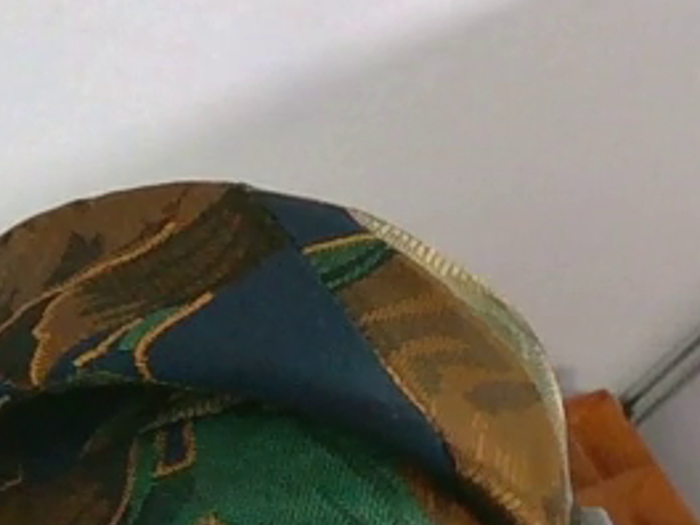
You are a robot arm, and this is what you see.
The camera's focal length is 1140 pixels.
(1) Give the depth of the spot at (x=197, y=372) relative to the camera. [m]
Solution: 0.11 m from the camera.
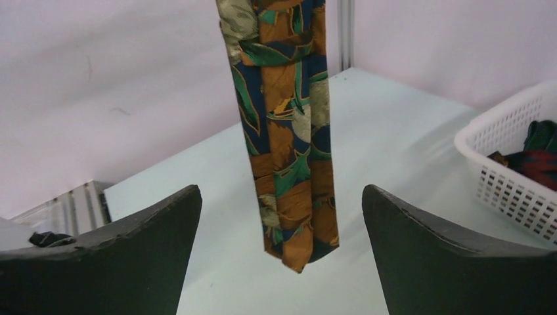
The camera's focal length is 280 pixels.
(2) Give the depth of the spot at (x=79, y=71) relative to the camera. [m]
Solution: 0.50 m from the camera.
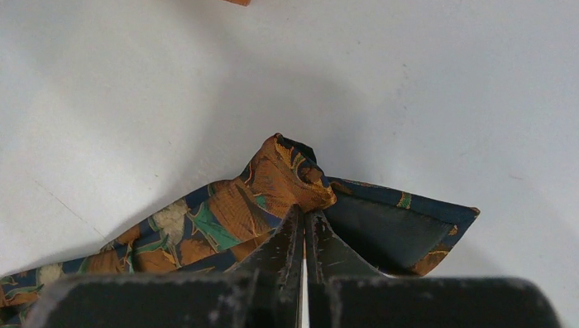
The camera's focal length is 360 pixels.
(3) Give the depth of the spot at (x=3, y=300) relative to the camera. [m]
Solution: 0.37 m from the camera.
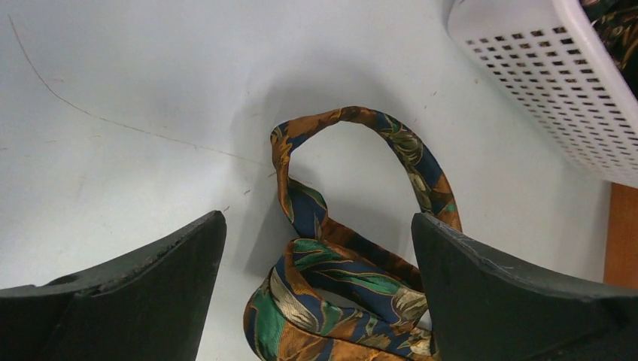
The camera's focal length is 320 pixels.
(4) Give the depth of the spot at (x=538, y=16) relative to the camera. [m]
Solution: 0.19 m from the camera.
